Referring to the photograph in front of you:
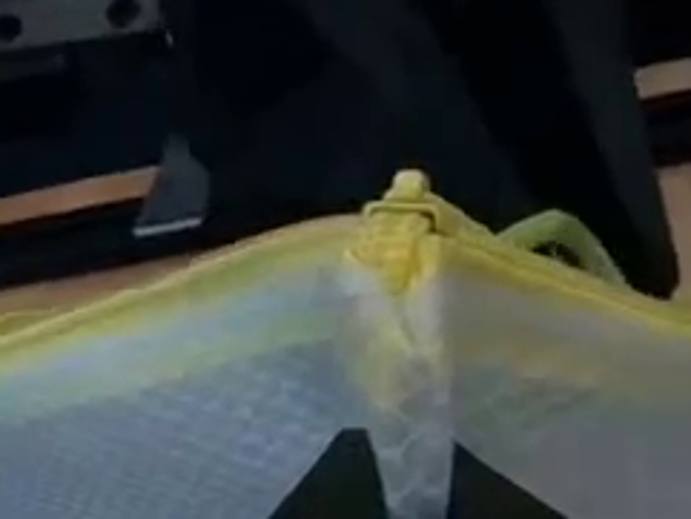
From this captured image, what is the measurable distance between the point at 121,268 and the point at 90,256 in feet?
0.083

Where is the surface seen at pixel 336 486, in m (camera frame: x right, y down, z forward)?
(-0.001, 0.021, 0.085)

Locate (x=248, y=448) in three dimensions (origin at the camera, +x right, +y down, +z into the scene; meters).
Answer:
(-0.013, 0.026, 0.124)

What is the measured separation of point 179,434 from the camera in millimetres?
126

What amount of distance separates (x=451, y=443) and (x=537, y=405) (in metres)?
0.025

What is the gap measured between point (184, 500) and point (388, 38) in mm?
76

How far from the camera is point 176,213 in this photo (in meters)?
0.653

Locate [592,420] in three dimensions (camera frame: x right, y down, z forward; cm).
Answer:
(3.2, 2.1, 12.4)

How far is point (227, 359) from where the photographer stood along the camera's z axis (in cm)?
12.1

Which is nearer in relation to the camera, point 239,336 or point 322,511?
point 322,511

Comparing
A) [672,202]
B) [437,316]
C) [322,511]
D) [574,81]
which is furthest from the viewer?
[672,202]

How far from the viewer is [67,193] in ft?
2.533

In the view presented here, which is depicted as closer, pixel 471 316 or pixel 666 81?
pixel 471 316

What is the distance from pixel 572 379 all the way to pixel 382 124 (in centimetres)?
4.9

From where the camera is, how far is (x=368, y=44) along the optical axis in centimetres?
14.6

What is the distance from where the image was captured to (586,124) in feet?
0.470

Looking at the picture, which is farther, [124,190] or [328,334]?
[124,190]

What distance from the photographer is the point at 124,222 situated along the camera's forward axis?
68.3 centimetres

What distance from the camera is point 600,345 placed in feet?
0.398

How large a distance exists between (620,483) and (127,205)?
625 mm

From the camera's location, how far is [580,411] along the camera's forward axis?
0.123 metres

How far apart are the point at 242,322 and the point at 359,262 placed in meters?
0.019

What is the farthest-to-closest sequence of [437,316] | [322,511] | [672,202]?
[672,202], [437,316], [322,511]
